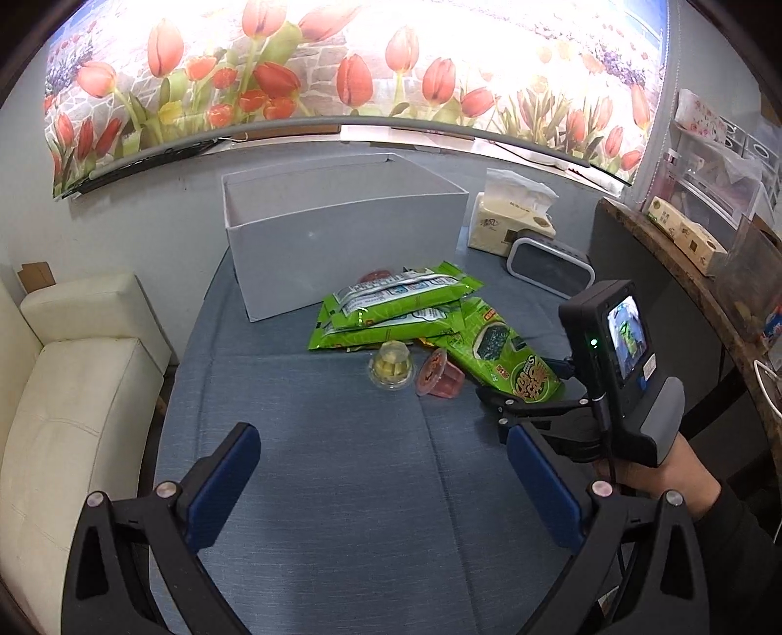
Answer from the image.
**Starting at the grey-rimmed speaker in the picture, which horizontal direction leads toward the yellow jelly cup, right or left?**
left

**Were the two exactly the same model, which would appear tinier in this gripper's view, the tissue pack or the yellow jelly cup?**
the tissue pack

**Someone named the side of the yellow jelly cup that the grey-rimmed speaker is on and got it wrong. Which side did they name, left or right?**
left

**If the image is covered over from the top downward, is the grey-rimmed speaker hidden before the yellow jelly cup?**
yes

